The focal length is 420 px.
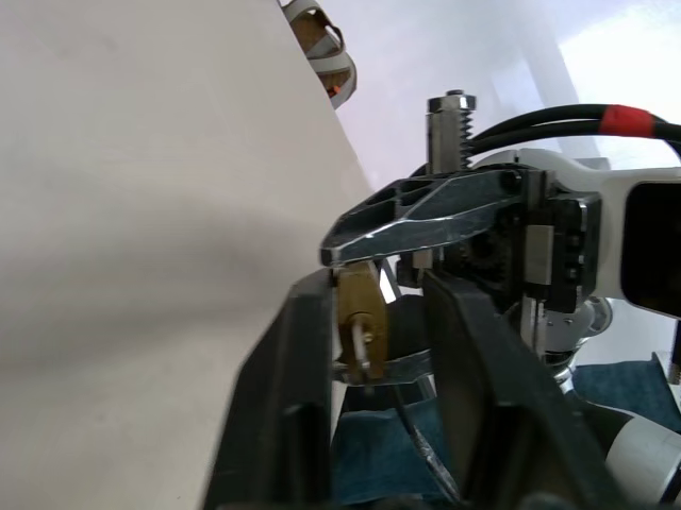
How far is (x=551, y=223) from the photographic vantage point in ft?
0.426

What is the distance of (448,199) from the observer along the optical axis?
113 millimetres

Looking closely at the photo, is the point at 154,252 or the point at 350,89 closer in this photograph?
the point at 154,252

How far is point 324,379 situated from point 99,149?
0.699 feet

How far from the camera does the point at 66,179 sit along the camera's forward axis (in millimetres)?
197

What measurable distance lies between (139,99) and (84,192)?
3.51 inches

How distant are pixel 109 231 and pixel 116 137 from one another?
0.060 m

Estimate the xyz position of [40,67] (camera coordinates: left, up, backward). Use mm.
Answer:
(148, 95, -205)

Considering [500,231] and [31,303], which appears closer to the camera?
[500,231]

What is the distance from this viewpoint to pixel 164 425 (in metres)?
0.197

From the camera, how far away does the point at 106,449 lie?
0.169m

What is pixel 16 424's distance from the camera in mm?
145

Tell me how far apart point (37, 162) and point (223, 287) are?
0.397ft

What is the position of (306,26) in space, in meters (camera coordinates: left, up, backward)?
(0.065, 0.459, -0.824)

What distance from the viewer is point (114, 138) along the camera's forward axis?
0.761ft

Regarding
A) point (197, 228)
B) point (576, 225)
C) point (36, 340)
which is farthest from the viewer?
point (197, 228)

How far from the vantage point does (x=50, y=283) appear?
0.174 metres

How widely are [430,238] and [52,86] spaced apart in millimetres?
210

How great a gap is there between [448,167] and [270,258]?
212mm

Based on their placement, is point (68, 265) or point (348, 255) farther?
point (68, 265)

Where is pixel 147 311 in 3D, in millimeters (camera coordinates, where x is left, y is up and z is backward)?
(97, -28, -211)

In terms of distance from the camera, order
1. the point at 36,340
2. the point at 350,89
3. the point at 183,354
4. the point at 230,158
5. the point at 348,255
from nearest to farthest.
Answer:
the point at 348,255, the point at 36,340, the point at 183,354, the point at 230,158, the point at 350,89

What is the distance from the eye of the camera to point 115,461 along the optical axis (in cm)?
17.1
